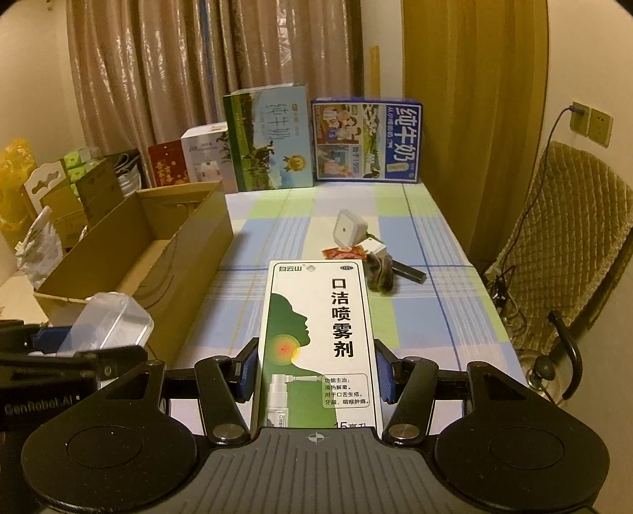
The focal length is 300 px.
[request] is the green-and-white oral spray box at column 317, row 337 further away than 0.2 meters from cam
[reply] No.
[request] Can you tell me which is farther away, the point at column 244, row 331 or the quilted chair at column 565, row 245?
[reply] It would be the quilted chair at column 565, row 245.
